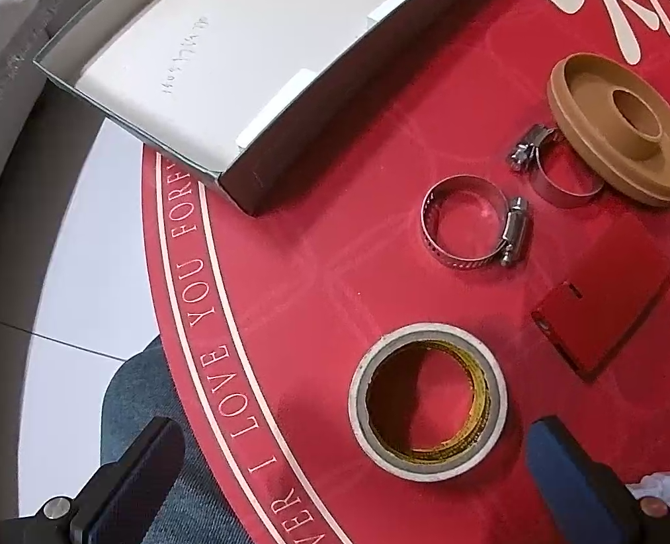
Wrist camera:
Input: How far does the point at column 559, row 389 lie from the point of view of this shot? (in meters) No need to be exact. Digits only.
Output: 0.13
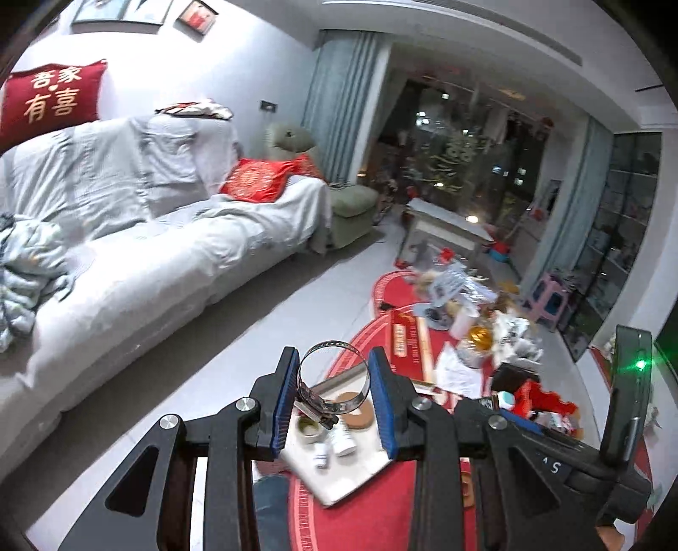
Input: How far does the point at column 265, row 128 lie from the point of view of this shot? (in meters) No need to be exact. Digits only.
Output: 2.02
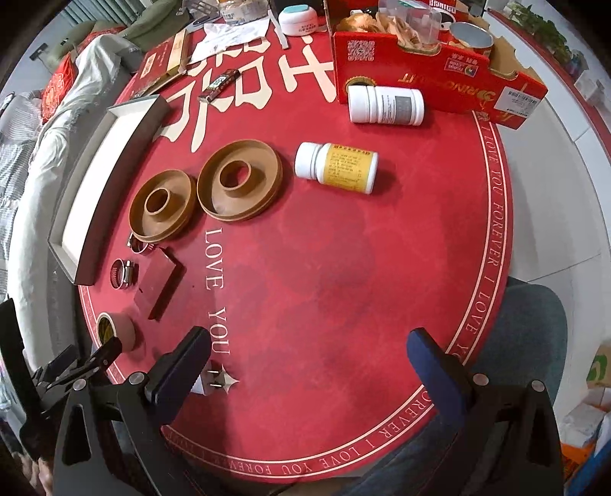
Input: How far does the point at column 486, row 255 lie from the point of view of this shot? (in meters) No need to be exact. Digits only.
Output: 0.17
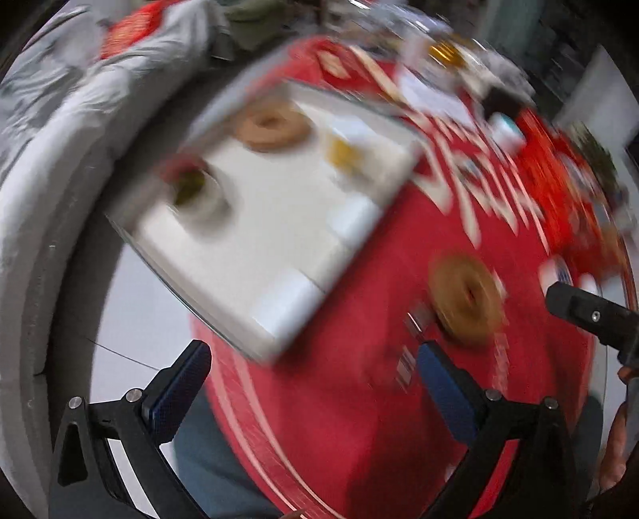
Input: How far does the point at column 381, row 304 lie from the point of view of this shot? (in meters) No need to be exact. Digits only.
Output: 0.19
